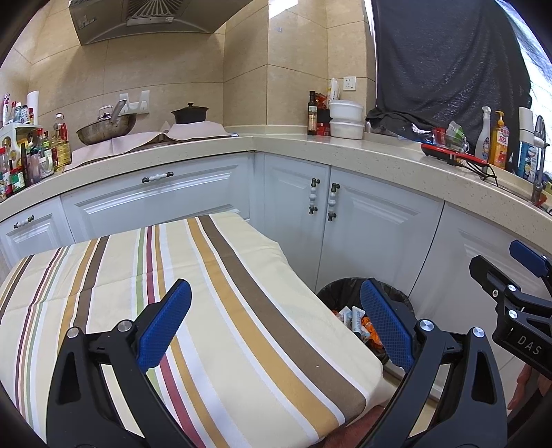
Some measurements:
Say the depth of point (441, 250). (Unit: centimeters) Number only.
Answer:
38.6
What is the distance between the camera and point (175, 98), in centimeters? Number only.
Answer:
100.4
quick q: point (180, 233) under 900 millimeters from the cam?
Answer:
yes
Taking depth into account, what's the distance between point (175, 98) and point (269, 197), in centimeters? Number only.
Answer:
86.1
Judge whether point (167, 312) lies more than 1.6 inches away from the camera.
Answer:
yes
